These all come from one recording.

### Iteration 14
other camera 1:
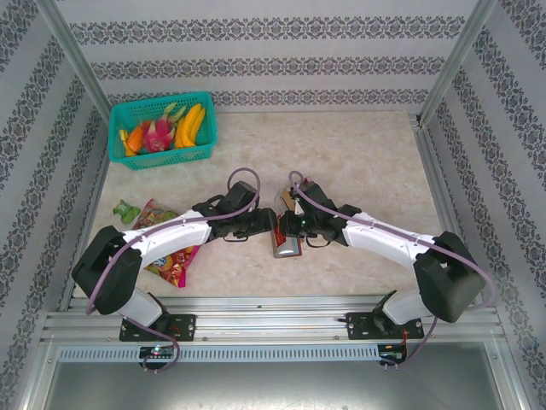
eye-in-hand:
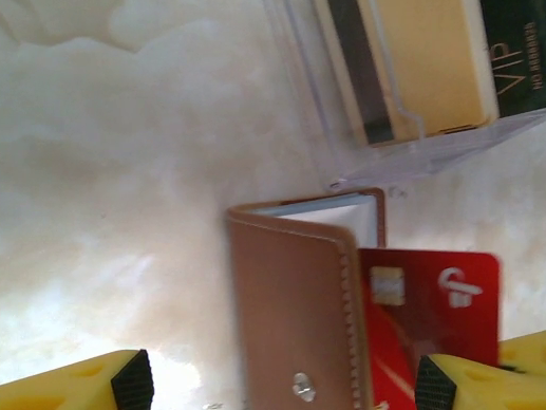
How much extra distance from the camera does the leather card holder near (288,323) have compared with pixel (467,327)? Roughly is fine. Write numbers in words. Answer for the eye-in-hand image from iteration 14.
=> Three centimetres

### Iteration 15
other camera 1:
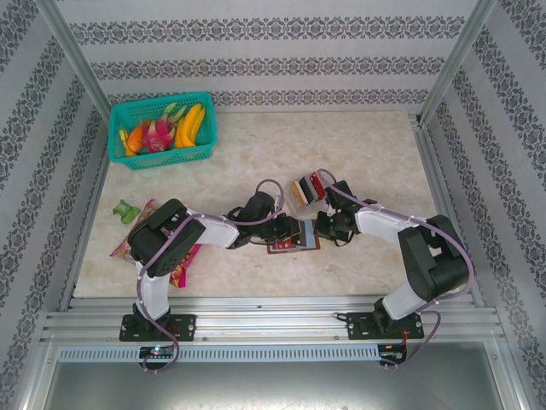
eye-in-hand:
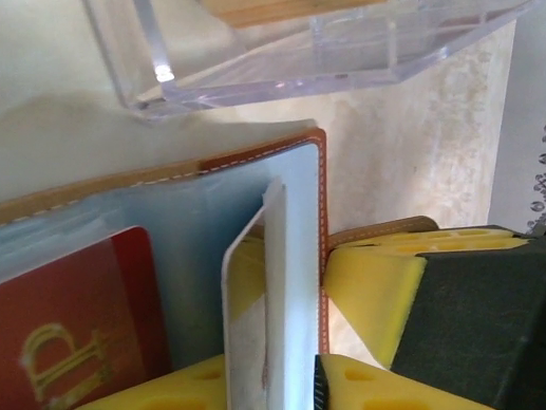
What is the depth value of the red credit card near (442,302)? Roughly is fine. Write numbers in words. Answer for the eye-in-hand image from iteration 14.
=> Ten centimetres
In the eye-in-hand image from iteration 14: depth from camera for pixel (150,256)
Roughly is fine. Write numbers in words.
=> Fifteen centimetres
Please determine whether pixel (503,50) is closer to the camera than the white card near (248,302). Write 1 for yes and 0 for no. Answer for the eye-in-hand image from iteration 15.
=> 0
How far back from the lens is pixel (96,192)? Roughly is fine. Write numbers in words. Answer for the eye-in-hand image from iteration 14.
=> Fourteen centimetres
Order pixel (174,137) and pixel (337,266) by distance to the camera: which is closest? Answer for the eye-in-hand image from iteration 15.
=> Pixel (174,137)
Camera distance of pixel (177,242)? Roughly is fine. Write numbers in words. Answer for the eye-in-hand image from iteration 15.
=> Nine centimetres
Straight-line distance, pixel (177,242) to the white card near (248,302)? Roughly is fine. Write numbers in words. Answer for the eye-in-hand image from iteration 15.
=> Two centimetres
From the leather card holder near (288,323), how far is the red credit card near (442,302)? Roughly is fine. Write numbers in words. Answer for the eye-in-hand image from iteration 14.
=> Five centimetres
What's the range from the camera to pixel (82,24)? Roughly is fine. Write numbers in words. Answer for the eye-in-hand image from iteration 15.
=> Seven centimetres
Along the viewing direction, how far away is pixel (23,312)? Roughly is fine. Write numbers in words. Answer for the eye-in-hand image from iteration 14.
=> Fourteen centimetres
